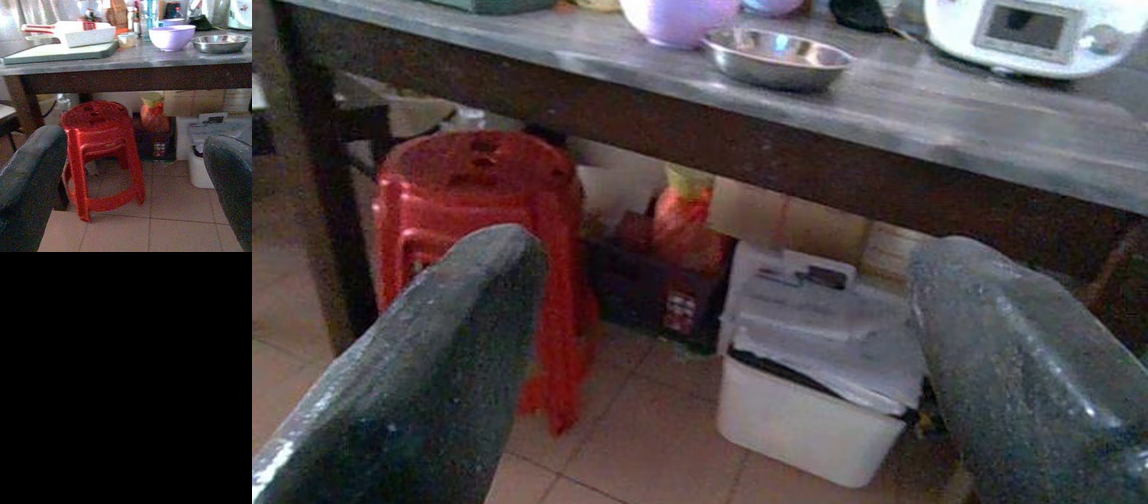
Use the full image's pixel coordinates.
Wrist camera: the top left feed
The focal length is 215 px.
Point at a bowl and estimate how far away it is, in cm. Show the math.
Position in the image: (171, 38)
Edge pixels: (150, 40), (193, 36)
Apparent span = sqrt((193 - 150)^2 + (40 - 36)^2) = 43 px
Actual span ≈ 12.4 cm
Depth = focal length * actual span / apparent span = 215 * 12.4 / 43 = 62.0 cm
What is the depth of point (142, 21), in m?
0.869
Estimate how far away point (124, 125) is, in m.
0.853
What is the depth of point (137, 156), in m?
0.937
